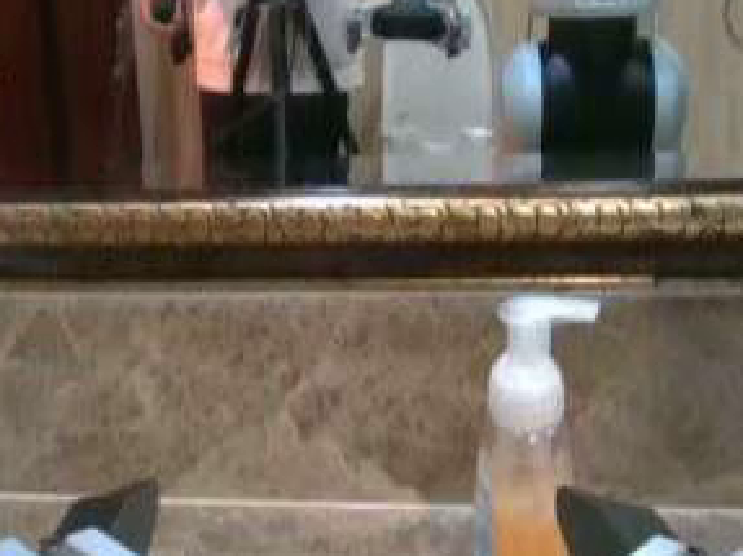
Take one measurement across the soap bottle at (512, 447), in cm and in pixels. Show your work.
Real size: about 4.7 cm
Opposite edges: (481, 445), (567, 452)
Apparent size = sqrt((567 - 481)^2 + (452 - 445)^2) = 86 px
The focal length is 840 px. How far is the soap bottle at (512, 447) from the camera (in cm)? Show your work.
Distance from the camera = focal length * real size / apparent size = 840 * 4.7 / 86 = 45.9 cm
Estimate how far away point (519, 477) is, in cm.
46.9
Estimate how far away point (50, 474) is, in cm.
61.6
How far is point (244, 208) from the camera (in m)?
0.535
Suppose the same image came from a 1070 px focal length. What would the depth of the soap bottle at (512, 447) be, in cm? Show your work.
Distance from the camera = focal length * real size / apparent size = 1070 * 4.7 / 86 = 58.5 cm
